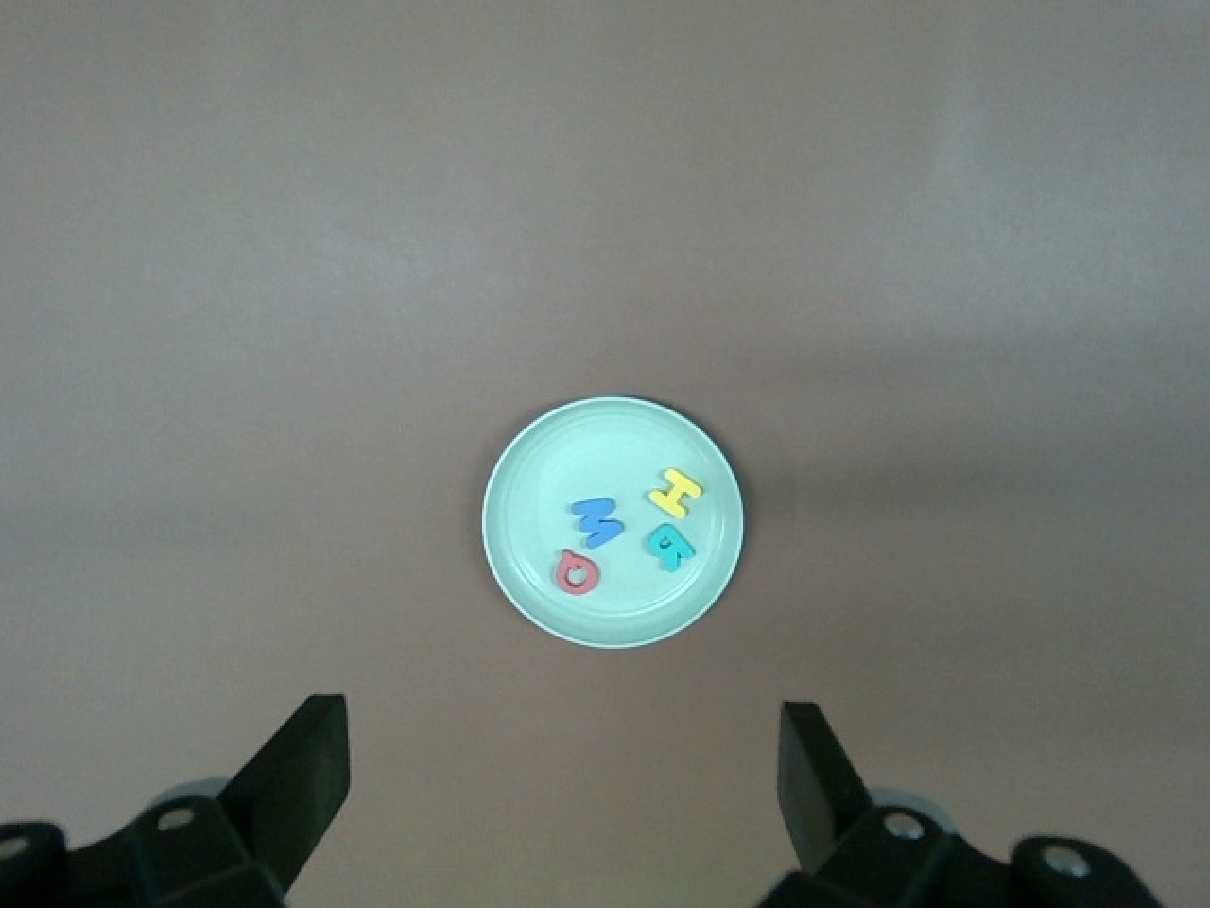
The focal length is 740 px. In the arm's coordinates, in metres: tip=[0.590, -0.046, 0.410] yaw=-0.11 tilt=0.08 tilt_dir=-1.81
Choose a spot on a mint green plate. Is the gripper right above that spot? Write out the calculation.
Mint green plate: pixel (594, 449)
Where the gripper would land: (602, 454)
Offset right in the image ≈ -0.007 m
Offset up in the image ≈ 0.004 m
Image right, in the arm's axes = (cos(yaw), sin(yaw)) = (cos(-0.11), sin(-0.11)) = (0.994, -0.110)
Image up, in the arm's axes = (-sin(yaw), cos(yaw)) = (0.110, 0.994)
Move = offset right × image right + offset up × image up = -0.007 × (0.994, -0.110) + 0.004 × (0.110, 0.994) = (-0.007, 0.005) m
Goal = tip + move = (0.590, -0.046) + (-0.007, 0.005) = (0.583, -0.041) m
Distance to move = √((-0.007)² + 0.005²) = 0.009 m
Lined up (within 0.02 m)? 0.009 < 0.02, so yes
